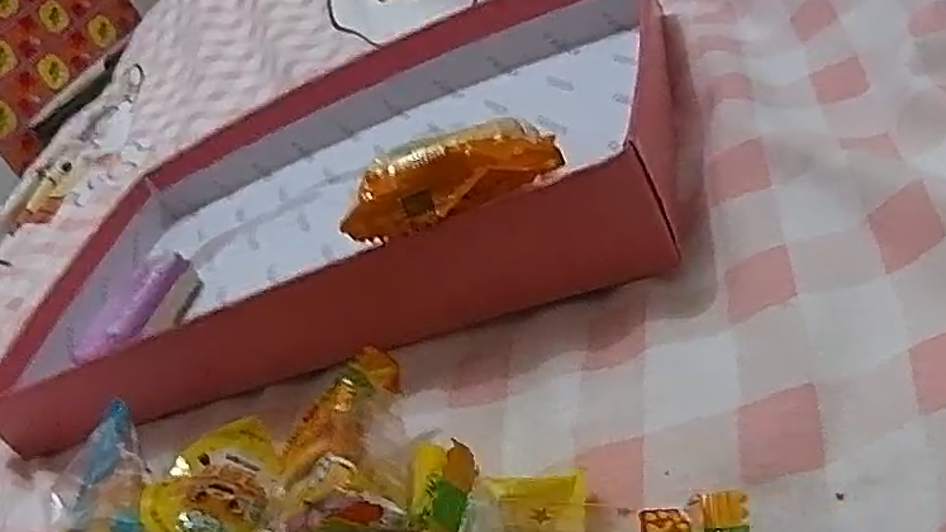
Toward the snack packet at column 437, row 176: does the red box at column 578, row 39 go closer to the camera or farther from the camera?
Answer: closer
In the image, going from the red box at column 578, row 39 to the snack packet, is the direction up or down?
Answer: down
